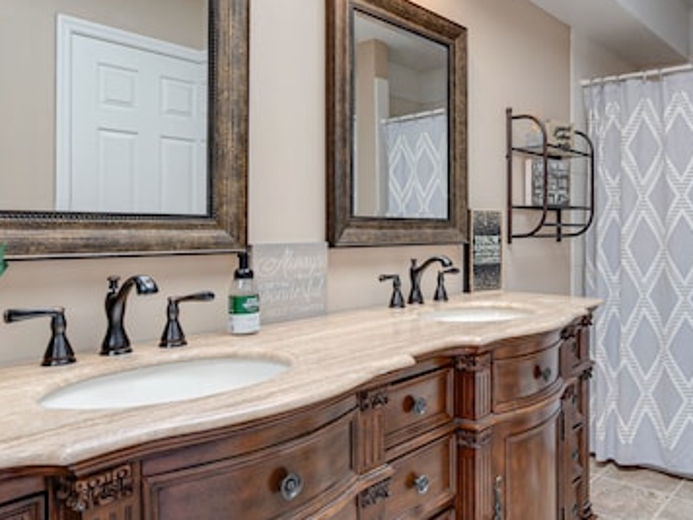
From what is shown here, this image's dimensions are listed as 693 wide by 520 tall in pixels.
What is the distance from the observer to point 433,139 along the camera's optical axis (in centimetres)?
202

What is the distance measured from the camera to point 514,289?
242 cm

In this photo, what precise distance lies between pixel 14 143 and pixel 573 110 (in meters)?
2.39

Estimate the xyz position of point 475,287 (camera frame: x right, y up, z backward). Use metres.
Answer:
(0.52, -0.11, -2.20)

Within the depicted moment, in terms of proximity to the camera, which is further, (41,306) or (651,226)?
(651,226)

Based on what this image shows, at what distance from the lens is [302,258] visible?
1.65 metres

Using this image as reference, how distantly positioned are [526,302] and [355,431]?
1057 mm

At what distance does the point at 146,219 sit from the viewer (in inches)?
53.7

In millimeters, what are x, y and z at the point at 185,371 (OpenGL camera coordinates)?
(-325, -230, -1296)

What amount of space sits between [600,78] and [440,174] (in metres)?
1.41

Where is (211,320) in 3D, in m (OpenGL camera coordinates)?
(-0.32, -0.14, -1.50)

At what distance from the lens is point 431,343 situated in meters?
1.28

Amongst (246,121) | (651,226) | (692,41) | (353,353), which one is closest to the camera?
(353,353)

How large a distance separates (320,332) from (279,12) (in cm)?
88

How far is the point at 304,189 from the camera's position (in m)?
1.66

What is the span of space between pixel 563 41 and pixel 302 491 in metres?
2.51

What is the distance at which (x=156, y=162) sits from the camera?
1382 millimetres

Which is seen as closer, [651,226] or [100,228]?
[100,228]

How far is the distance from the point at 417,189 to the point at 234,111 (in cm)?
75

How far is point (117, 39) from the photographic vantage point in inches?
52.5

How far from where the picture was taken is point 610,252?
2639 mm

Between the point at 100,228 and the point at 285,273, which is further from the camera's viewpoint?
the point at 285,273

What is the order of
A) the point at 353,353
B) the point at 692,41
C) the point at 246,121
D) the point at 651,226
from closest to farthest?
the point at 353,353, the point at 246,121, the point at 651,226, the point at 692,41
